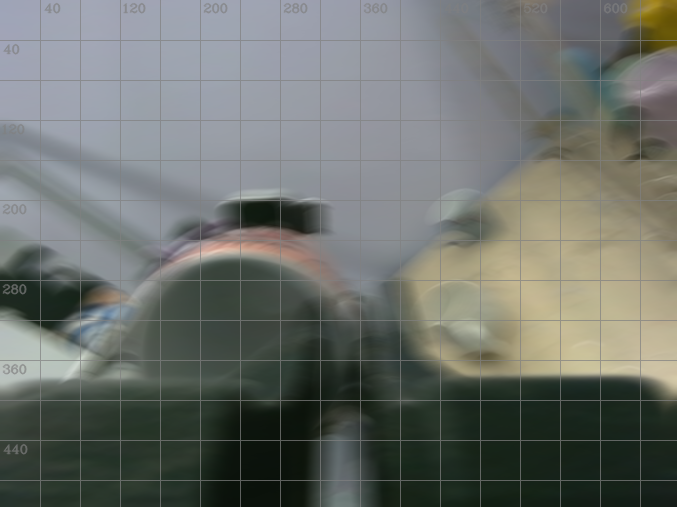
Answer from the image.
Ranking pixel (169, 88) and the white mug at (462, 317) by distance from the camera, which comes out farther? Pixel (169, 88)
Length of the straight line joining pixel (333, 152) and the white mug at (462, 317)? 42.2 centimeters
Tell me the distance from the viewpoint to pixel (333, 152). 81.3 centimeters
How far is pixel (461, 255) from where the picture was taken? 79.5 centimeters
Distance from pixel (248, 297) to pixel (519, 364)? 47.3 centimeters
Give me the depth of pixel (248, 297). 18.0 centimeters
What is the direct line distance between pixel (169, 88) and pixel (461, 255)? 62.1 centimeters
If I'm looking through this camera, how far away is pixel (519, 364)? 54.6 centimeters
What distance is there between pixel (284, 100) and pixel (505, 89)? 38.4 centimeters
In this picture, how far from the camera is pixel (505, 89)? 67.5 centimeters
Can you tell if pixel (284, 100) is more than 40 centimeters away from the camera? Yes
